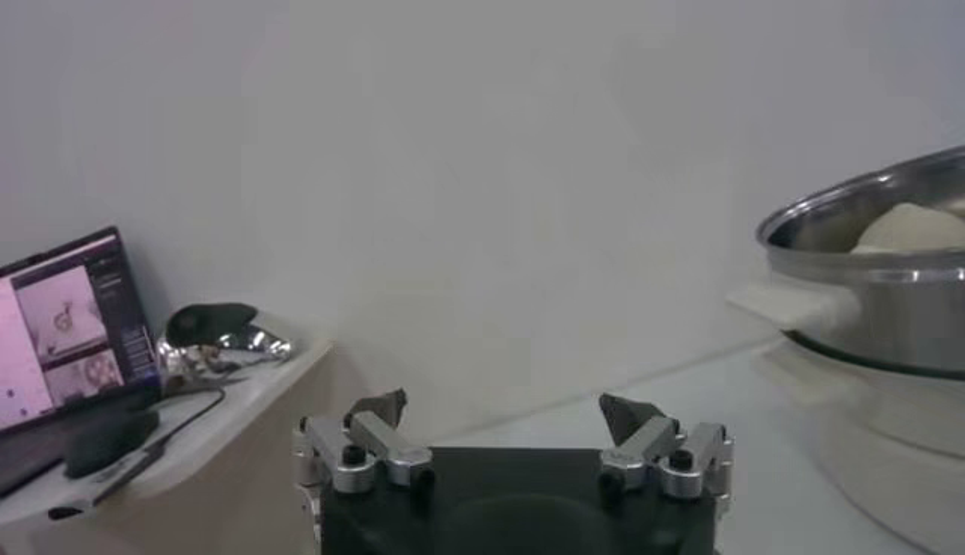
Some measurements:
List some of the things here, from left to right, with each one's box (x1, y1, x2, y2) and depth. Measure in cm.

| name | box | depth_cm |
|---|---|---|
| laptop | [0, 228, 160, 496] | 74.6 |
| black computer mouse | [65, 410, 160, 478] | 47.9 |
| shiny silver object | [155, 312, 294, 391] | 68.7 |
| metal steamer pot | [728, 146, 965, 380] | 27.8 |

